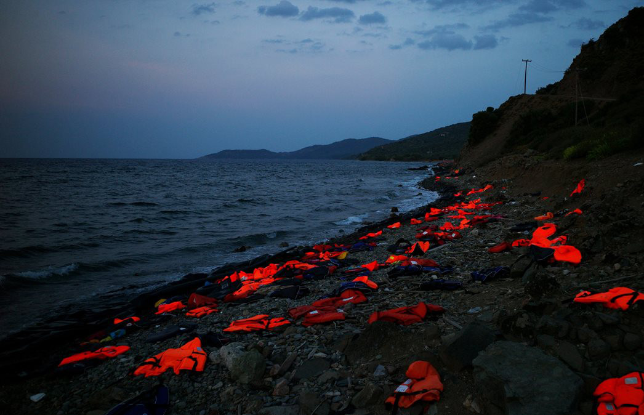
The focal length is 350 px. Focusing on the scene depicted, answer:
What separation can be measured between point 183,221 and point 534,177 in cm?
1844

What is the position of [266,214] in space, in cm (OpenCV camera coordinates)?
(-346, 44, 2152)

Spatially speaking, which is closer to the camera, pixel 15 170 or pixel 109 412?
pixel 109 412

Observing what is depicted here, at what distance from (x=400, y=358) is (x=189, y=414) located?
2.39 meters

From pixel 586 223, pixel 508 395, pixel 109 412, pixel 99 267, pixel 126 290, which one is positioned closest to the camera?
pixel 508 395

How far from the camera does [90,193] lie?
1235 inches

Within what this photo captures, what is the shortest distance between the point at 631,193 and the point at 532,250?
424 cm

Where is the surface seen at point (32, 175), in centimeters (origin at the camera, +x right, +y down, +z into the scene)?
(-4172, -458, 5000)

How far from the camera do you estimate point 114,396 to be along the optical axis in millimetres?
4172

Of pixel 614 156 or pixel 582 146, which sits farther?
pixel 582 146

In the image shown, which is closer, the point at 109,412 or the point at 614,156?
the point at 109,412

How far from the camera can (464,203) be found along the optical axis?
18.1 m

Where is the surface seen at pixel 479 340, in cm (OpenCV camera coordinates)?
(162, 136, 354)

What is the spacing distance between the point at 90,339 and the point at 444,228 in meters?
10.6

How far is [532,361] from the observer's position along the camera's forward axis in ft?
9.89

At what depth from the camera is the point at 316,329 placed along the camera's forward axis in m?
5.14

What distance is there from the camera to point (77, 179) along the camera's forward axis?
4600 cm

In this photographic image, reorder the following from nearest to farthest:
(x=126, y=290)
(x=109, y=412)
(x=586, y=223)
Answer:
(x=109, y=412)
(x=586, y=223)
(x=126, y=290)

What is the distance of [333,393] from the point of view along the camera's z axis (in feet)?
11.9

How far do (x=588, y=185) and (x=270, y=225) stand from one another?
13507 millimetres

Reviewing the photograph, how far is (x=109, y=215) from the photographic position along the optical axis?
2038 centimetres

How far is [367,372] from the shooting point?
3855 mm

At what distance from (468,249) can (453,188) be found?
2026 centimetres
